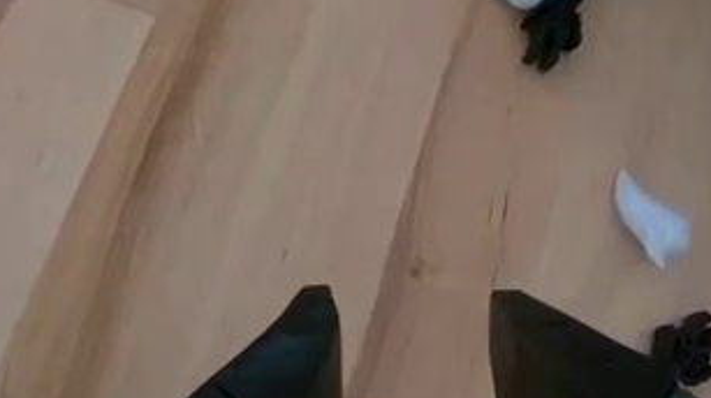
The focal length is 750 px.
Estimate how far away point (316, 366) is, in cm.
8.0
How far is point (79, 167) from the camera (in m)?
0.22
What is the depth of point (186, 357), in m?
0.21
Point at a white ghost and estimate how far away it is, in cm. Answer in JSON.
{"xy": [661, 225], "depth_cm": 23.6}
